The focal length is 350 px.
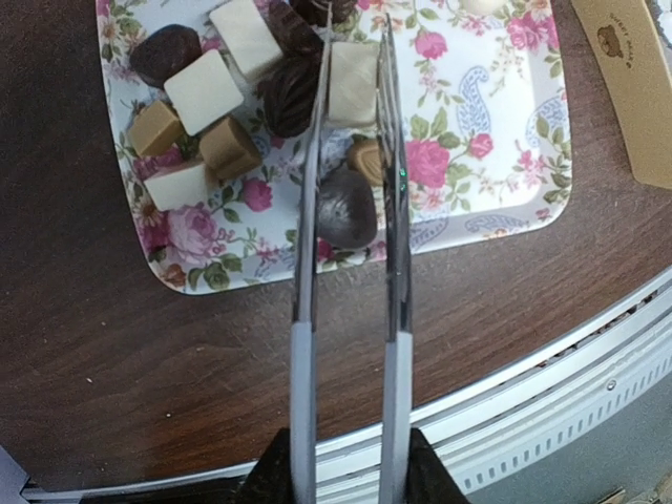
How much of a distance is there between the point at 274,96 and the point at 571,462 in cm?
38.1

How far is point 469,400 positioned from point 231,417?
0.511 feet

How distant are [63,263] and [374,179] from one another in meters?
0.178

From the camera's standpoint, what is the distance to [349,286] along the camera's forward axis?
17.9 centimetres

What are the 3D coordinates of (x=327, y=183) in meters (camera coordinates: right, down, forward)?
(-0.007, -0.032, 0.140)

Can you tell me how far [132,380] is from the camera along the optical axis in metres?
0.187

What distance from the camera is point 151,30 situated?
12.5 centimetres

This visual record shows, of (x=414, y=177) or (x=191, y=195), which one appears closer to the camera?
(x=191, y=195)

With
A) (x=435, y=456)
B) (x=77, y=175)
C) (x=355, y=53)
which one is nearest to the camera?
(x=435, y=456)

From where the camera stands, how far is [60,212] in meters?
0.150

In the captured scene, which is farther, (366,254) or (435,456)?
(366,254)

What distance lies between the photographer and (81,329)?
0.173 meters

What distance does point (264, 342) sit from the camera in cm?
18.5

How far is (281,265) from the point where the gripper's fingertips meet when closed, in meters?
0.089

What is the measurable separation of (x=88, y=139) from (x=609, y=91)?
290 millimetres

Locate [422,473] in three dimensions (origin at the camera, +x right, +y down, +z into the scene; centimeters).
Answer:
(1.7, 4.7, 6.9)

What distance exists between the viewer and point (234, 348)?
18.5 cm

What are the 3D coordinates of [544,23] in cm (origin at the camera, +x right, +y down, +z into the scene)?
(9.8, -11.8, 12.8)

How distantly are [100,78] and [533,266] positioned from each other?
25.6cm

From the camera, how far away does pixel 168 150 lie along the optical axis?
145 mm

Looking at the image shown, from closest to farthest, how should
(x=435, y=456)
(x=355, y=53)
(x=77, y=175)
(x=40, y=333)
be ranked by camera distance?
(x=435, y=456) → (x=355, y=53) → (x=77, y=175) → (x=40, y=333)

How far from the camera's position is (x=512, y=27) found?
13.8cm

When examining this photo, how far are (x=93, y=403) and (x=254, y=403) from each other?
0.400 ft

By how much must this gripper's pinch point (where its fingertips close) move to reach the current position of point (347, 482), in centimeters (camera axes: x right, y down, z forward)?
(0.0, 11.1, 13.6)

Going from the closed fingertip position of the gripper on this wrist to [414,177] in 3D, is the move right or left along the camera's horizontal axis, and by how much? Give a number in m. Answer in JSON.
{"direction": "right", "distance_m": 0.031}

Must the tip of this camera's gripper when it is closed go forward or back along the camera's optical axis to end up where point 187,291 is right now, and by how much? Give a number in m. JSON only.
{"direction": "forward", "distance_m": 0.060}
